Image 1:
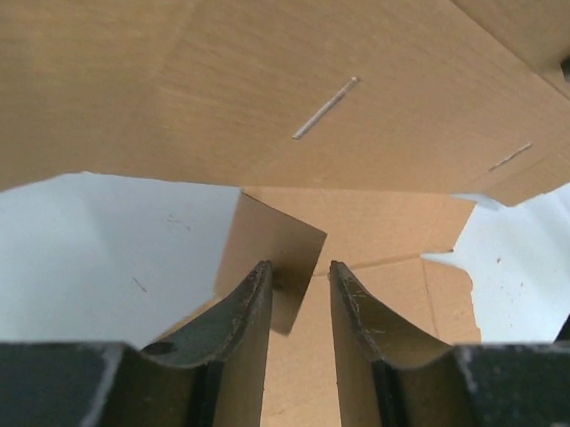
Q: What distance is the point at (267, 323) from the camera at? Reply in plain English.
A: It's 126mm away.
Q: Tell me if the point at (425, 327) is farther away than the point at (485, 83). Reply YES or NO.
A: YES
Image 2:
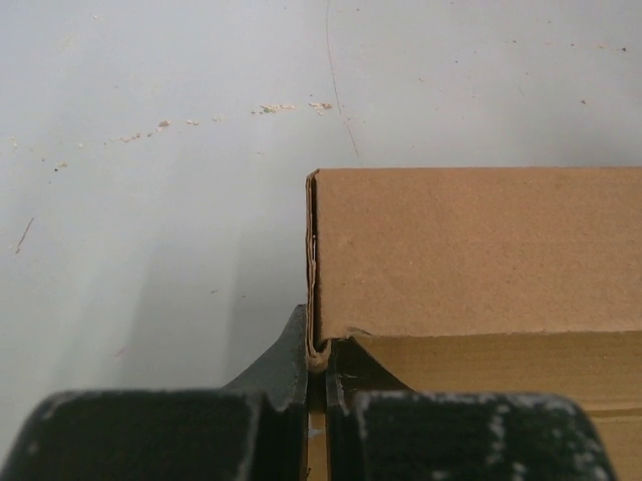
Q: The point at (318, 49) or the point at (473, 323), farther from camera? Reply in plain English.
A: That's the point at (318, 49).
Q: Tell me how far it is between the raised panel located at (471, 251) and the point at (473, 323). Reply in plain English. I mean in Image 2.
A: Roughly 20mm in a straight line.
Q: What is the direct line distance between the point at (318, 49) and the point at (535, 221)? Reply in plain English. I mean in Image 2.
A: Roughly 290mm in a straight line.
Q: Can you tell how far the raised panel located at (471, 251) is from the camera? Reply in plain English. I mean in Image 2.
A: It's 107mm away.
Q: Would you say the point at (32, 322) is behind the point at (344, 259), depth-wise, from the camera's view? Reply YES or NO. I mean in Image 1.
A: NO
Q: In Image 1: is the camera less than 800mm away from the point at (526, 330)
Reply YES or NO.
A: YES
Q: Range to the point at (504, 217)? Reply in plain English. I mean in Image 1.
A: Maybe 350mm.
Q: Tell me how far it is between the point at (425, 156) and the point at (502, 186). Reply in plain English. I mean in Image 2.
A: Around 150mm, point to point.
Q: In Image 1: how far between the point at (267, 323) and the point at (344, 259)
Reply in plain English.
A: Around 124mm, point to point.
